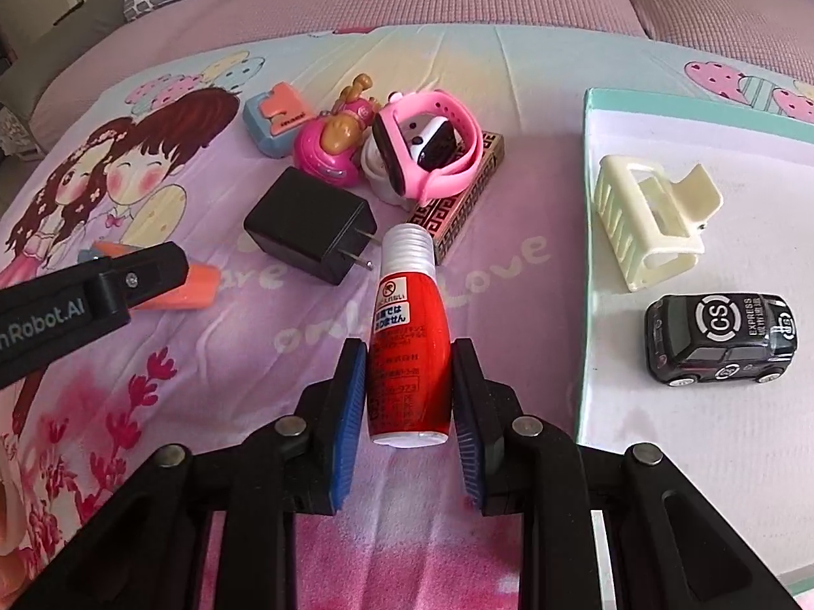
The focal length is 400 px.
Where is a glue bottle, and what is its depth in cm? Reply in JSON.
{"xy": [408, 363], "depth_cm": 10.8}
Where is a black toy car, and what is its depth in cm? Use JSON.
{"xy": [706, 337], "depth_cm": 10.3}
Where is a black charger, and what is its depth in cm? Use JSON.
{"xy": [317, 227], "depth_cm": 17.8}
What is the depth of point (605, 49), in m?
0.259
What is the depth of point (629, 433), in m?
0.117
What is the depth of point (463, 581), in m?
0.099
